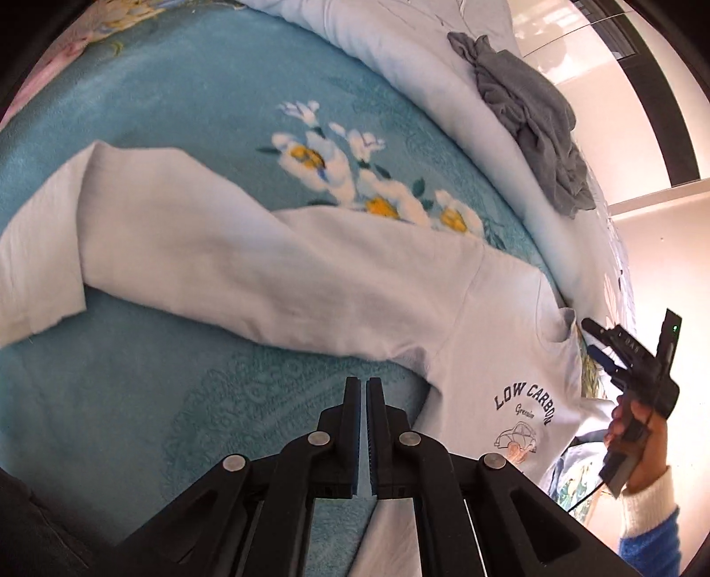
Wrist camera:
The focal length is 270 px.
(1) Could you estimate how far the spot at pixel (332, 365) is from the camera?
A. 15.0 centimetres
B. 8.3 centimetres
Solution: A.
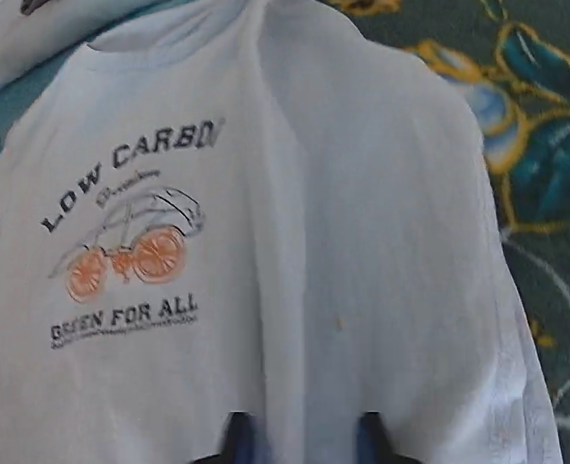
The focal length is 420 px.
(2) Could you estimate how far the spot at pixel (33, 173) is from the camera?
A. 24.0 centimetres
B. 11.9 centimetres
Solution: A.
